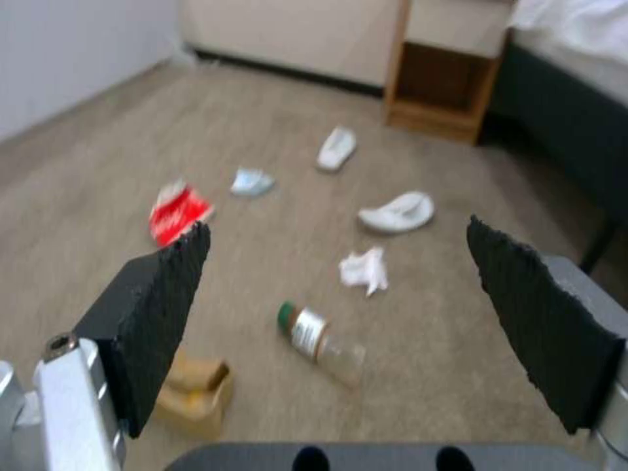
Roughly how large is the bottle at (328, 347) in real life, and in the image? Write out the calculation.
Real size ~ 16.6 cm
Endpoints: (279, 311), (361, 372)
Apparent size = sqrt((361 - 279)**2 + (372 - 311)**2) = 102 px
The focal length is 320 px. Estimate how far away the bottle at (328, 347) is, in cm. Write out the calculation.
Depth = focal length * real size / apparent size = 320 * 16.6 / 102 = 52.1 cm
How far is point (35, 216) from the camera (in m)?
0.724
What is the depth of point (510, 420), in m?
0.536
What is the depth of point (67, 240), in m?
0.690
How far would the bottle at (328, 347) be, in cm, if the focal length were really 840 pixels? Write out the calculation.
Depth = focal length * real size / apparent size = 840 * 16.6 / 102 = 136.7 cm
